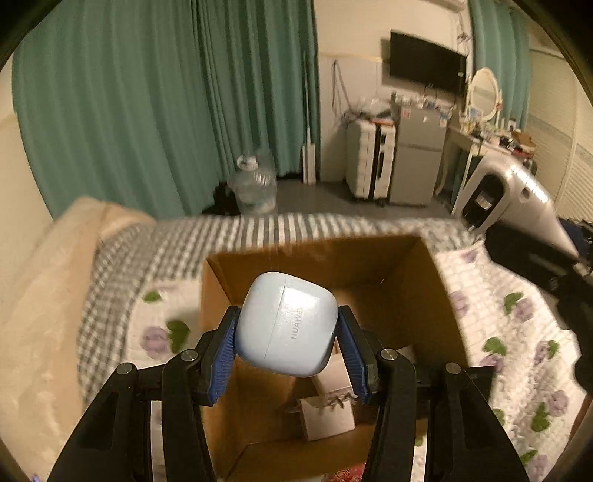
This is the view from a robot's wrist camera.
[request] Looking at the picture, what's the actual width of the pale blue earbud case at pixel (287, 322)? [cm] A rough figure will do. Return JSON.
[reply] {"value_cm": 5}
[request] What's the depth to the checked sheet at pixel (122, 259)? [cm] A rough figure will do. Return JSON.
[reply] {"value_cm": 36}
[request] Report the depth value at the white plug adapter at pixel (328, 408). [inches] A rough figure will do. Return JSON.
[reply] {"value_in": 7}
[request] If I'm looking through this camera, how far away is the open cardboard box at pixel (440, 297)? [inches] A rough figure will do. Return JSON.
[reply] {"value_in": 7}
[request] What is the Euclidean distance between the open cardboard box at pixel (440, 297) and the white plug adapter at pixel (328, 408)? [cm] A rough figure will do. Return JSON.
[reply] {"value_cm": 15}
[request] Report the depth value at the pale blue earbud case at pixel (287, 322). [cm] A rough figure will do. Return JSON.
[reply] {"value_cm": 10}
